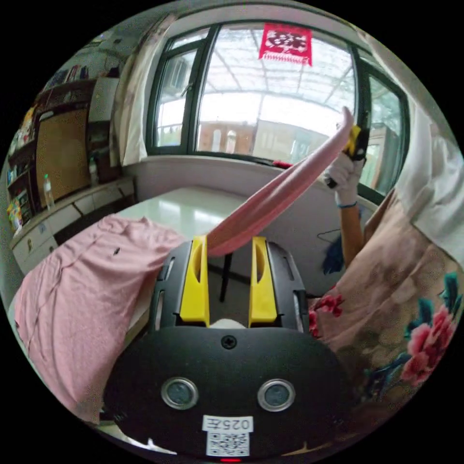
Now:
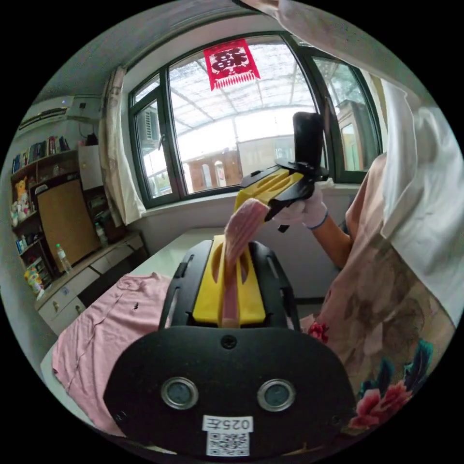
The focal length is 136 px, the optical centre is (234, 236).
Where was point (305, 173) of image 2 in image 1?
moved
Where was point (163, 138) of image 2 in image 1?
[189, 89]
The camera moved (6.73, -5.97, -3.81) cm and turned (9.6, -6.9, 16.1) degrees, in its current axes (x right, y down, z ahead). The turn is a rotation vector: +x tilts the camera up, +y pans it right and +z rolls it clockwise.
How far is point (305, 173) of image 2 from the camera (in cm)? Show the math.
Same point in image 1: it moved, so can't triangulate
Estimated depth ≈ 14.6 cm
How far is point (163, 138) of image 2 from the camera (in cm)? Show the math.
Same point in image 1: (189, 89)
Lens distortion: too large to triangulate
Estimated depth ≈ 100.7 cm
